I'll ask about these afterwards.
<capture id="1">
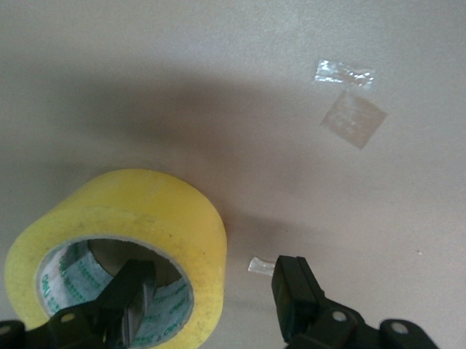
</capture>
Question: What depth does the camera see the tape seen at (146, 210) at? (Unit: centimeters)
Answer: roughly 12.8cm

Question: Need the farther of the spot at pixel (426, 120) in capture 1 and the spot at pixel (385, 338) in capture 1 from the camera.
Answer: the spot at pixel (426, 120) in capture 1

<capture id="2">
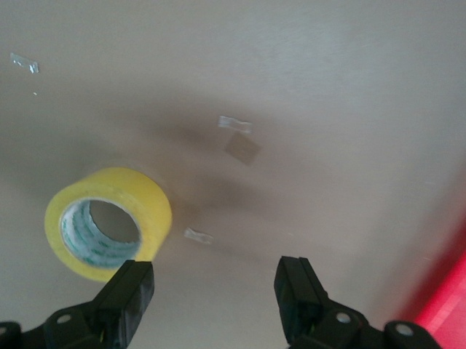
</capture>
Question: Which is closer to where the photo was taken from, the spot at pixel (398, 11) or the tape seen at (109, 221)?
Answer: the spot at pixel (398, 11)

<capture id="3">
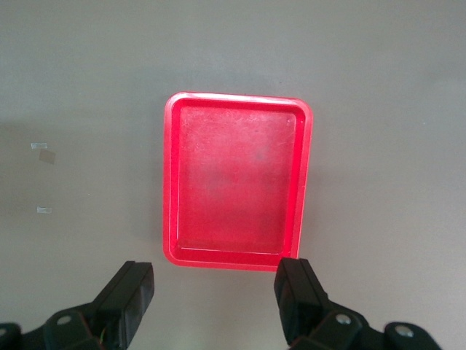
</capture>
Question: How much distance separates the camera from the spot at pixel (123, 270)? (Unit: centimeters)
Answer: roughly 17.6cm

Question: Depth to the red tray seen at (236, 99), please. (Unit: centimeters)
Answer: roughly 50.3cm

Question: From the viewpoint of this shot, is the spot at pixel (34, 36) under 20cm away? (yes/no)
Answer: no

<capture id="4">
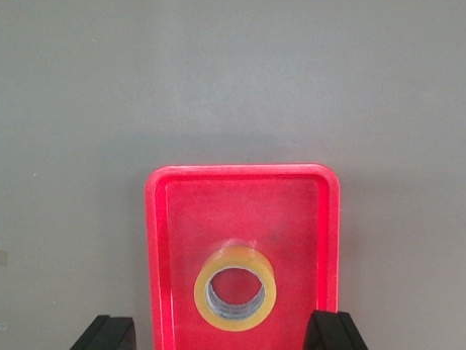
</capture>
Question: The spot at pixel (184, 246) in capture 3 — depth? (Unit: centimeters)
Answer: roughly 57.6cm

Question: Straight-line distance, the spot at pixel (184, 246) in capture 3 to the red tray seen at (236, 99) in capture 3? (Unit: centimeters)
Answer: roughly 30.9cm

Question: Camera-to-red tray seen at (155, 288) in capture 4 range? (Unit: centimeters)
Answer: roughly 55.2cm

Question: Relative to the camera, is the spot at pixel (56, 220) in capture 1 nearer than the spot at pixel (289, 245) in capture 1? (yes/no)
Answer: yes

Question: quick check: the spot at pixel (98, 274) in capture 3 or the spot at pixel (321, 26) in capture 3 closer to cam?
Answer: the spot at pixel (321, 26) in capture 3

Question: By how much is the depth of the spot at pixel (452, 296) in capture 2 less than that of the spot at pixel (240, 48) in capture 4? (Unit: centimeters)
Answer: 24.4cm

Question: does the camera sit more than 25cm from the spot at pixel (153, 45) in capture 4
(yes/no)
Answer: yes

